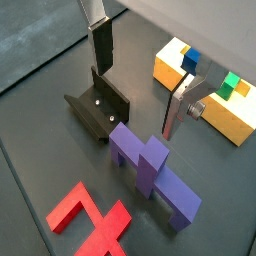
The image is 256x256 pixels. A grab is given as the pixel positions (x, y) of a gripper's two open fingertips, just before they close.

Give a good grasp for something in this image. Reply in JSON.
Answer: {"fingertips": [[133, 170], [168, 157]]}

